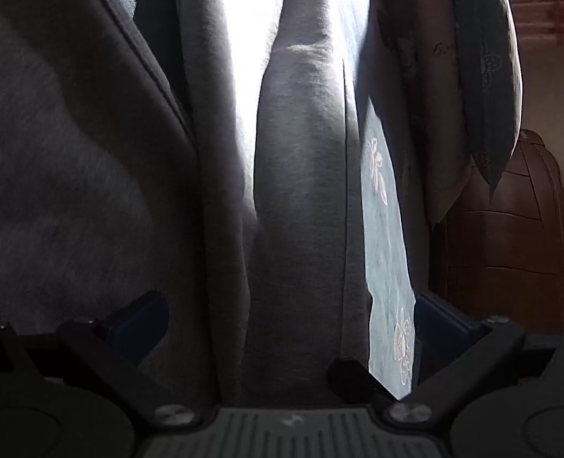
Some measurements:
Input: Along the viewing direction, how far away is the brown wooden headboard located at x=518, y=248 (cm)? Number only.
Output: 122.5
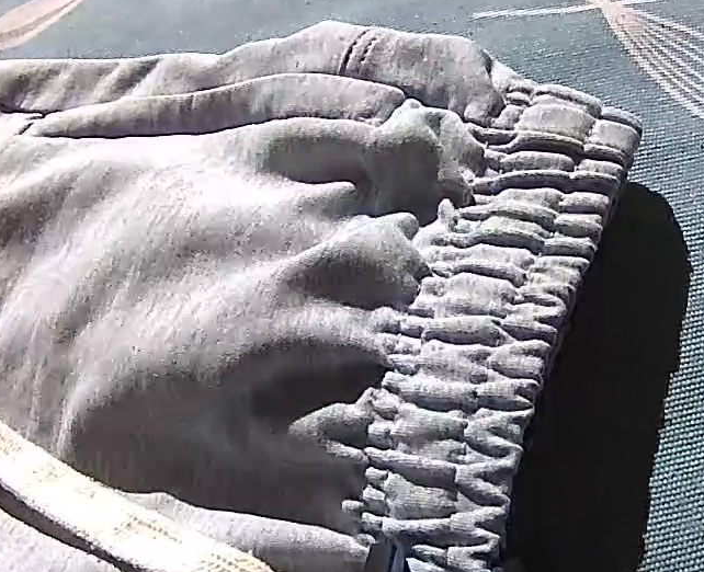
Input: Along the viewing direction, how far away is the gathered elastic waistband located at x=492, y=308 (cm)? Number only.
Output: 15.6
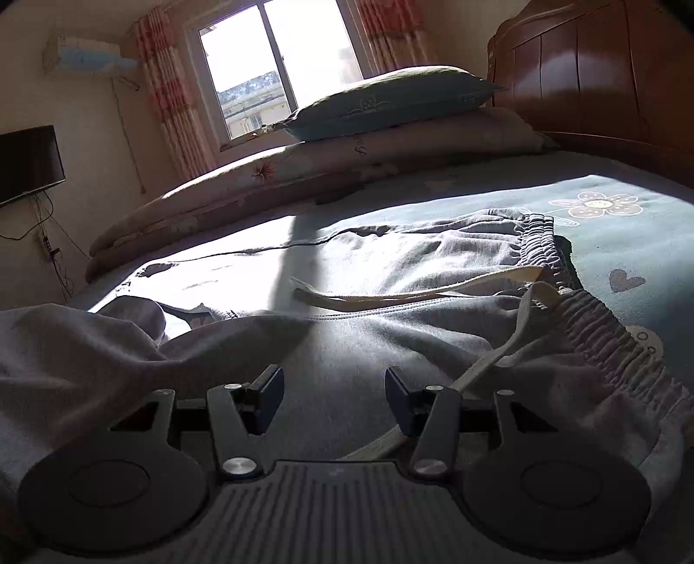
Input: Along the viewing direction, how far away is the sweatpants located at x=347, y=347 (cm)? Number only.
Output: 23.3
